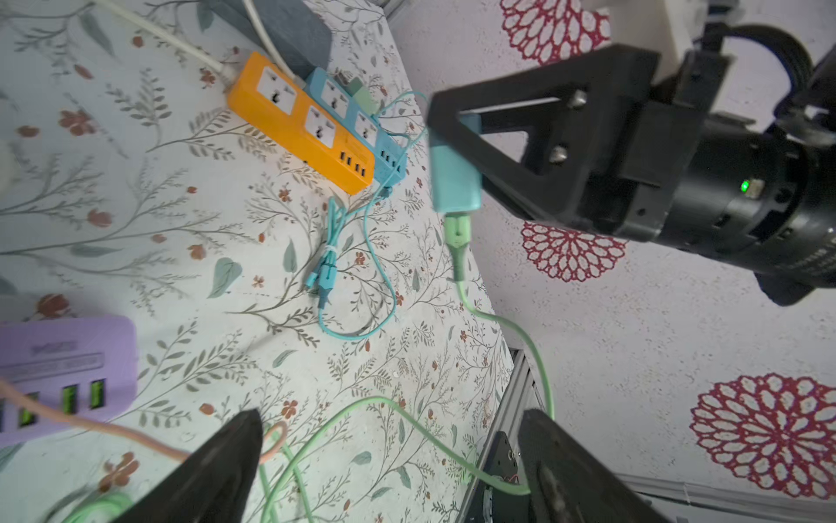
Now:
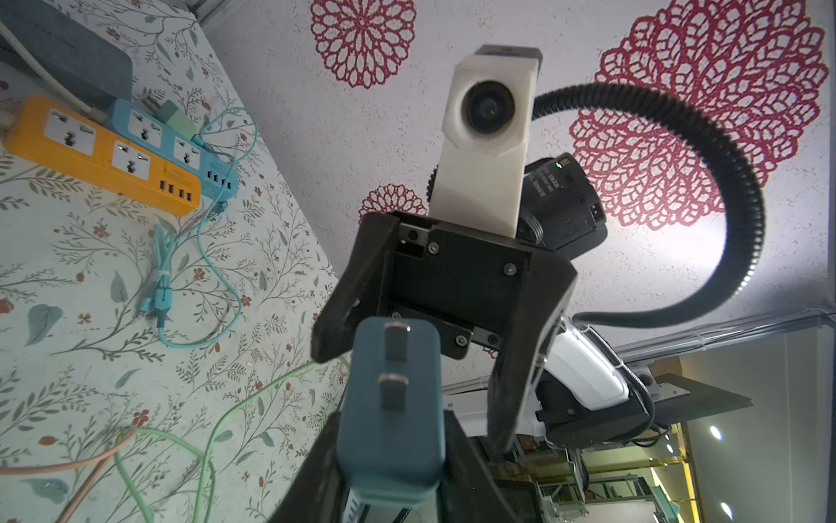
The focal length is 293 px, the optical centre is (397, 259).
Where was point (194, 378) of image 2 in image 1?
[343, 376]
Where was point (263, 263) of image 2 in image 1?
[417, 260]
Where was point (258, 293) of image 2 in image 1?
[411, 293]
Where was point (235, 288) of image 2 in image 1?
[390, 282]
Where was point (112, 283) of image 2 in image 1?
[286, 250]
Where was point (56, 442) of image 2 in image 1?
[214, 413]
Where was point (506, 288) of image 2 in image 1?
moved
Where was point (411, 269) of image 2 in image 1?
moved
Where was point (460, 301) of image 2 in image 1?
moved
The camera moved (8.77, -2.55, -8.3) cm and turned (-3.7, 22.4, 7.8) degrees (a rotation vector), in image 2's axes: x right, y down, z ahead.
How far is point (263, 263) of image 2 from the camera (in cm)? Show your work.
In image 1: (417, 260)
Lens distortion: small
Without the rotation = (417, 260) rotated by (3.7, -22.4, -7.8) degrees = (298, 246)
Parallax in x = 298 − 263 = 35 px
Pixels from centre = 298 − 397 = -99 px
Depth = (focal length × move right − pixels from centre × move ahead) ÷ parallax = (293 × 8.77 − (-99) × (-8.3)) ÷ 35 = (2569.61 − 821.7) ÷ 35 = 1747.91 ÷ 35 = 49.9 cm
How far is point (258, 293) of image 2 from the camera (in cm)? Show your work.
In image 1: (411, 293)
Lens distortion: small
Without the rotation = (411, 293) rotated by (3.7, -22.4, -7.8) degrees = (296, 281)
Parallax in x = 296 − 258 = 38 px
Pixels from centre = 296 − 397 = -101 px
Depth = (focal length × move right − pixels from centre × move ahead) ÷ parallax = (293 × 8.77 − (-101) × (-8.3)) ÷ 38 = (2569.61 − 838.3) ÷ 38 = 1731.31 ÷ 38 = 45.6 cm
